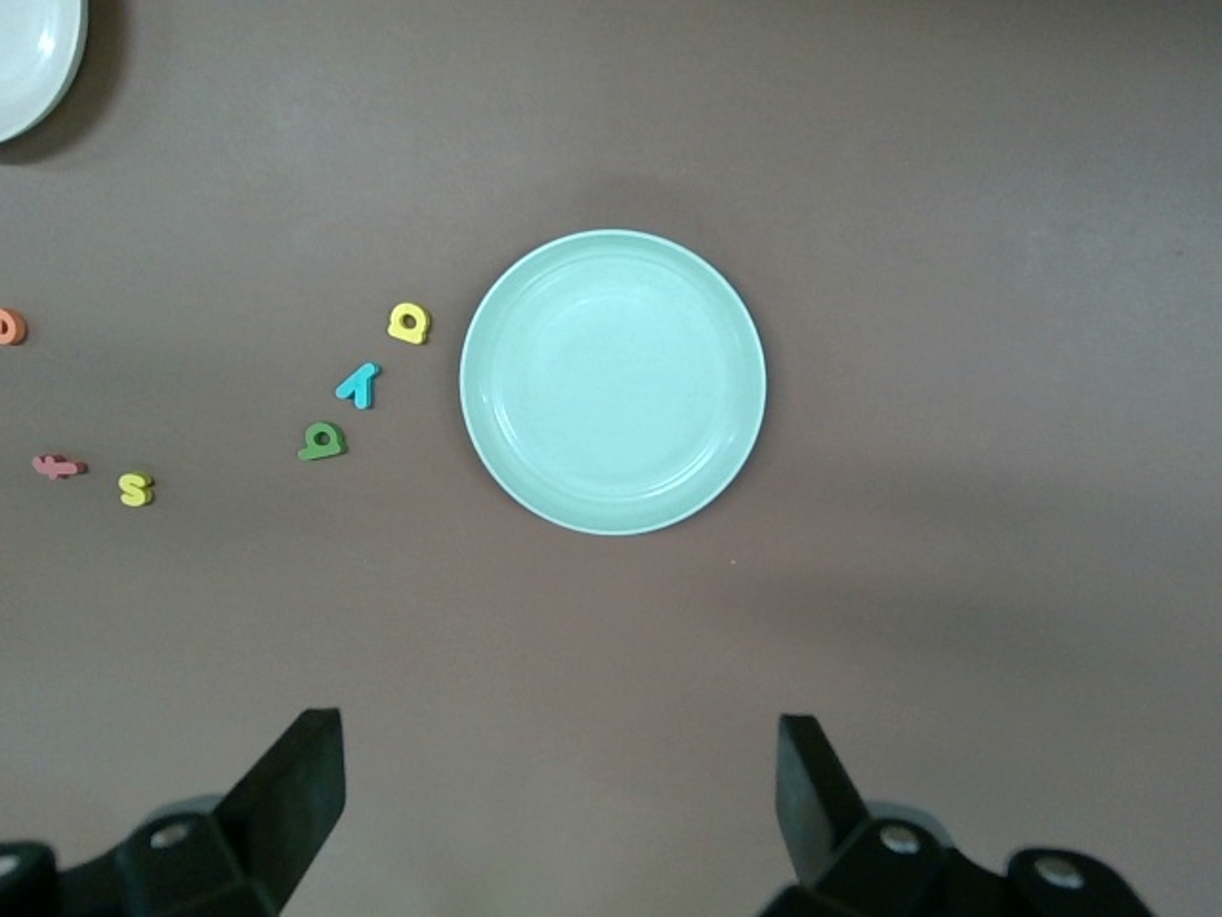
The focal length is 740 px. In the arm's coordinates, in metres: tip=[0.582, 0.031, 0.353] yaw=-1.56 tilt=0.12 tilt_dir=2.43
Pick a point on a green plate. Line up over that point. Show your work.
Green plate: at (611, 383)
Going straight down, the gripper lands at: (634, 445)
Error right in the image: about -0.016 m
Error up in the image: about 0.043 m
Image right, in the arm's axes = (cos(yaw), sin(yaw)) = (cos(-1.56), sin(-1.56)) = (0.011, -1.000)
Image up, in the arm's axes = (-sin(yaw), cos(yaw)) = (1.000, 0.011)
Move = error right * image right + error up * image up = -0.016 * (0.011, -1.000) + 0.043 * (1.000, 0.011) = (0.043, 0.016) m
Goal = tip + move = (0.582, 0.031) + (0.043, 0.016) = (0.625, 0.047) m
Distance to move = sqrt(0.043^2 + 0.016^2) = 0.046 m
Lined up before moving (within 0.02 m)? 0.046 >= 0.02, so no
